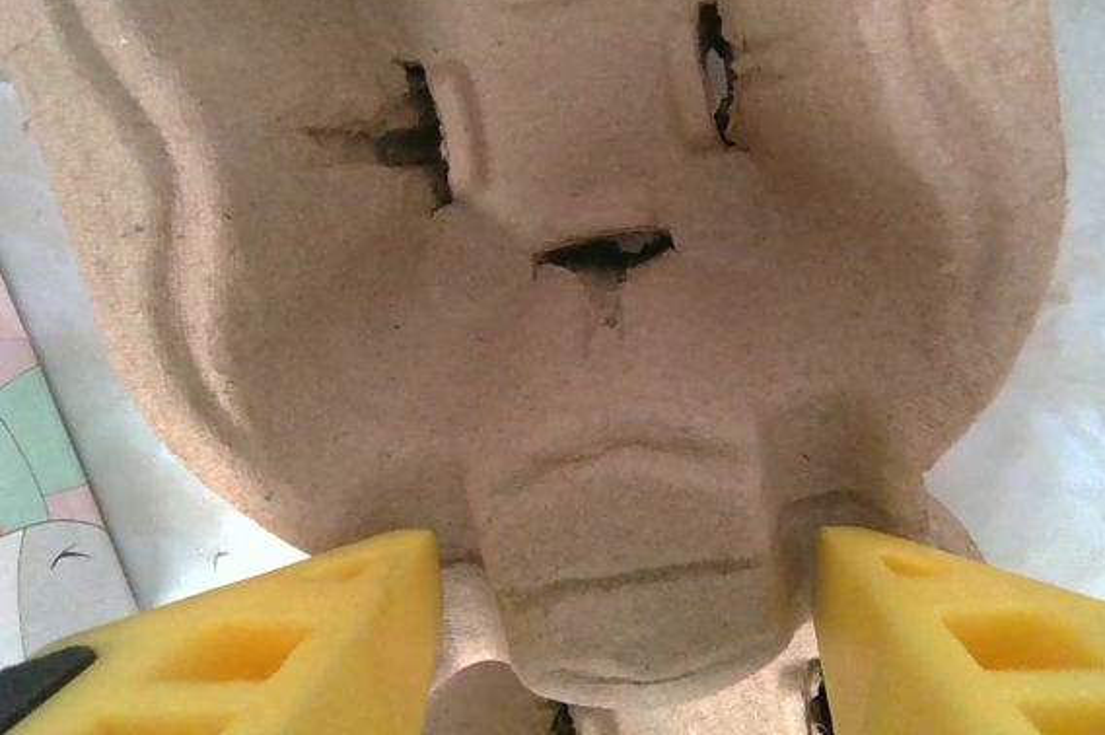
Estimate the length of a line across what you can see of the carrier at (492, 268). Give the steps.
True size ≈ 10.6 cm
Edges: (86, 268), (1051, 268)
Size in the image = 1051 − 86 = 965 px
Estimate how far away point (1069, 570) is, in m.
0.16
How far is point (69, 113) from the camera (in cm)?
8.0
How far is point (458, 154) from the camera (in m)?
0.12
